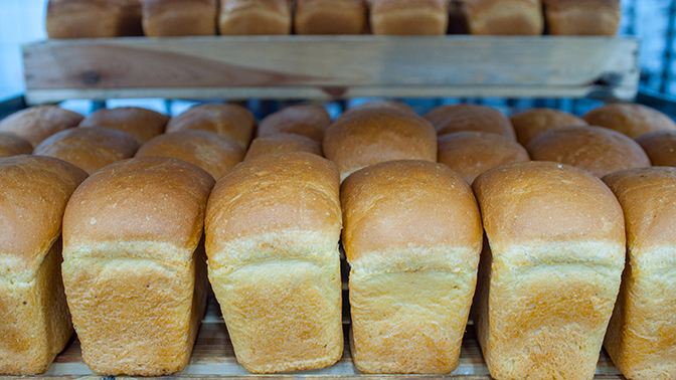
Question: Does the wooden plank @ x=330, y=66 or the loaf of bread @ x=278, y=261 sit farther from the camera?
Answer: The wooden plank.

Question: What's the as-the-crow-flies distance from the loaf of bread @ x=278, y=261 to the wooden plank @ x=330, y=66?
Answer: 0.397 m.

Question: Measured from the camera, is the surface at x=510, y=243 farther than the surface at x=292, y=78?
Answer: No.

Question: Please report the distance between the lens and the surface at x=357, y=248.
Answer: 0.430 m.

Question: From this vantage point, how far off is the surface at x=150, y=67?
Answer: 0.769 m.

Question: How far is the surface at x=510, y=243 away from the surface at x=150, y=67?
Answer: 0.534 m.

